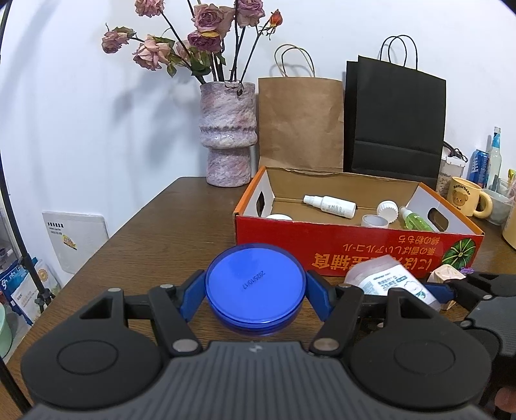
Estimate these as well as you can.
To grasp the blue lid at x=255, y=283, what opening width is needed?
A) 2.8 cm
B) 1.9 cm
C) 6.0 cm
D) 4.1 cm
C) 6.0 cm
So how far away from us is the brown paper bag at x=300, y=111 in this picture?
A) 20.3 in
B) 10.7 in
A) 20.3 in
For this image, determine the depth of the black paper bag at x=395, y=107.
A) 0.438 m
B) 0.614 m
A) 0.438 m
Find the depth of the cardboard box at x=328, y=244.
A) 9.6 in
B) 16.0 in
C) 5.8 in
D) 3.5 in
A) 9.6 in
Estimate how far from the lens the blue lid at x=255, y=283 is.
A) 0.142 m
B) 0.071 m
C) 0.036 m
A) 0.142 m
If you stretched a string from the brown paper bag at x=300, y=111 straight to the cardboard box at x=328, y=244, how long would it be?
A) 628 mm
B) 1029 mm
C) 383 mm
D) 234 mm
C) 383 mm
